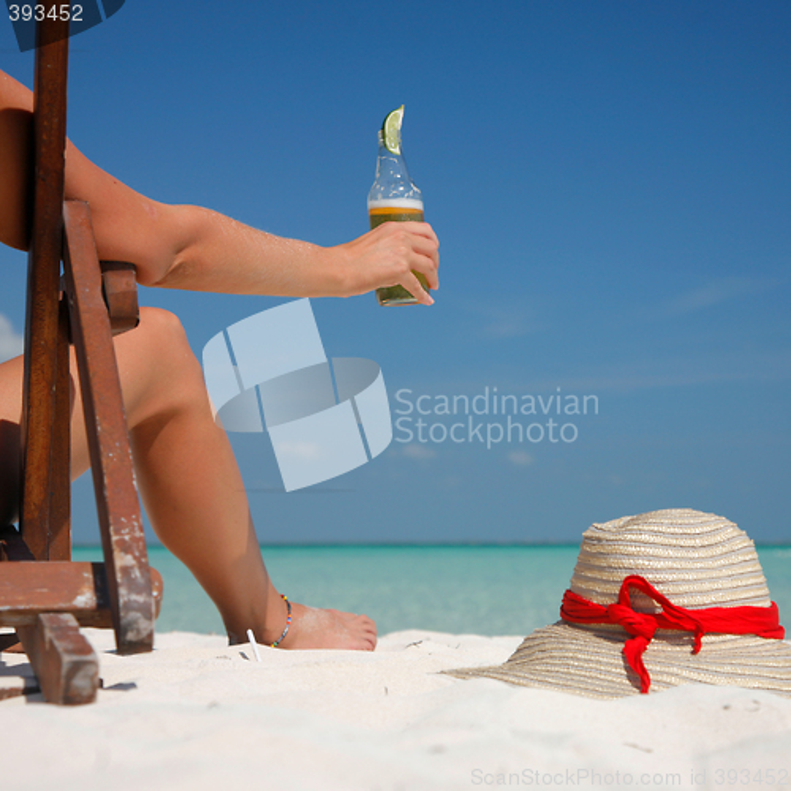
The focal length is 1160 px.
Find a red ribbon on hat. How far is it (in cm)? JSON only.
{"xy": [668, 620], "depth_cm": 100.0}
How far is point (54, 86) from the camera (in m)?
0.917
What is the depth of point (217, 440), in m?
1.214
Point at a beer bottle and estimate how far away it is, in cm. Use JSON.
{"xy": [394, 198], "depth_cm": 135.6}
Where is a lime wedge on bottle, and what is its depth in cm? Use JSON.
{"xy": [393, 130], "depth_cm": 139.2}
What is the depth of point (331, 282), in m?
1.122
